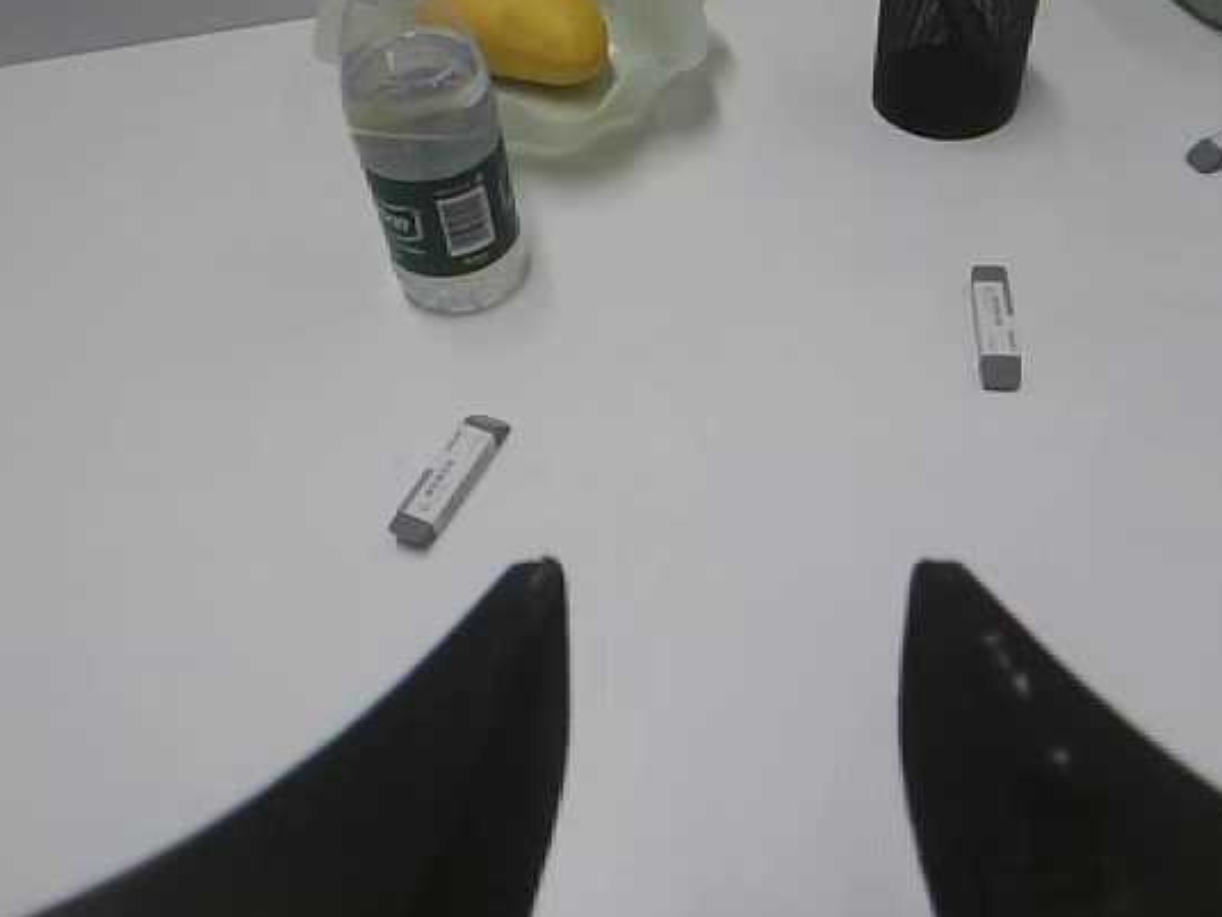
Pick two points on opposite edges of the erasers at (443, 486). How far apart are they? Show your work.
Physical span ≈ 6.2 cm
Endpoints: (403, 543), (493, 417)
Span in the image = √((493 − 403)² + (543 − 417)²) = 155 px
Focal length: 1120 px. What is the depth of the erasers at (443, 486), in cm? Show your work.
Distance = focal length × physical span / span in the image = 1120 × 6.2 / 155 = 44.8 cm
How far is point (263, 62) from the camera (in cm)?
64.9
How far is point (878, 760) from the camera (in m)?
0.362
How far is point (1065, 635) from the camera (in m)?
0.391
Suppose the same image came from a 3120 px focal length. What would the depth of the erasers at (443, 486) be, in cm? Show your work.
Distance = focal length × physical span / span in the image = 3120 × 6.2 / 155 = 124.8 cm
